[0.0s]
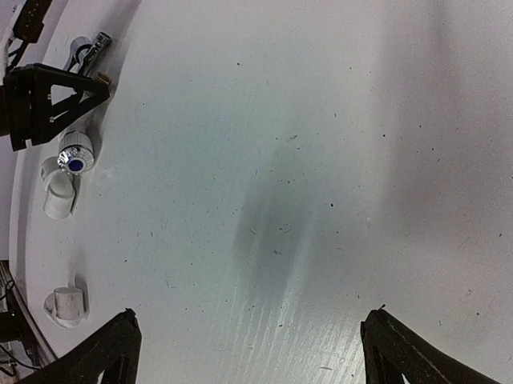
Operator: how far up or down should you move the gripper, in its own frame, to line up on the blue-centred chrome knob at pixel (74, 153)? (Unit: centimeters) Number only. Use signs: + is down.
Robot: -1.8
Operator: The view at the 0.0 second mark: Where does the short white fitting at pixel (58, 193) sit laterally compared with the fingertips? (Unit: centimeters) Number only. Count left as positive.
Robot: 20.6
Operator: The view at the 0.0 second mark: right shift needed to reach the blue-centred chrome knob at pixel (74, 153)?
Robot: No
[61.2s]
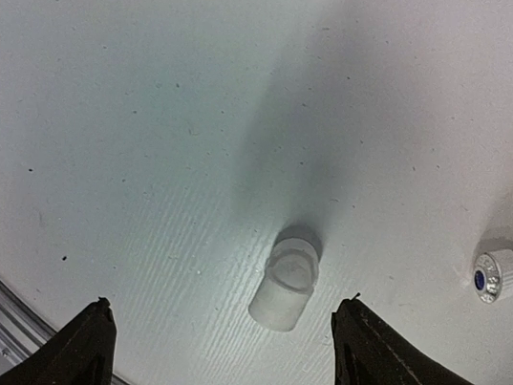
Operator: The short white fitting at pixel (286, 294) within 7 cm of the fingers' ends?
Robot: No
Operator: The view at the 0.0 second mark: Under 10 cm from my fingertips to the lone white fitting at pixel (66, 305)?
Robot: No
